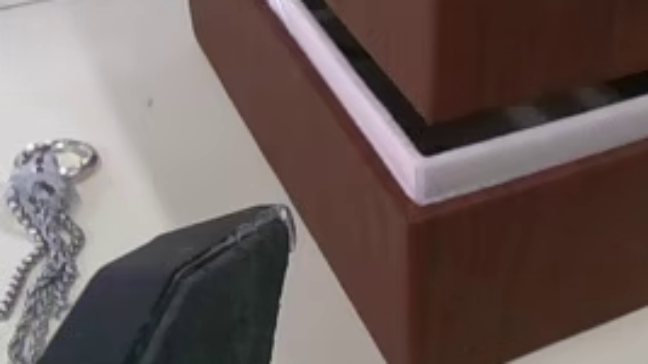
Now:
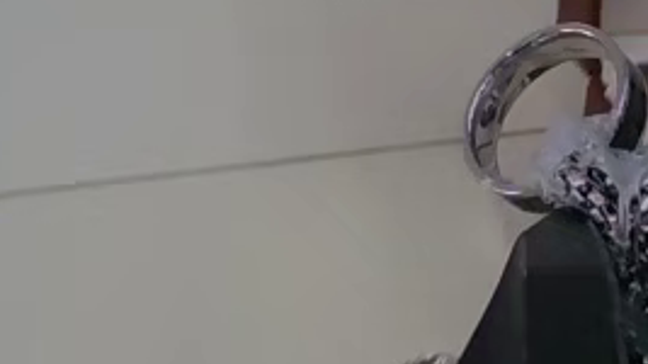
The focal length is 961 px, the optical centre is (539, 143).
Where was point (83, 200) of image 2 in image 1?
out of view
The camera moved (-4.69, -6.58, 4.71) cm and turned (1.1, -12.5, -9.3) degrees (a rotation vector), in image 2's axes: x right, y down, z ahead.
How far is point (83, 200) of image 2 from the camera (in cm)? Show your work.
Match in image 1: out of view, so can't triangulate
Depth: about 27.8 cm
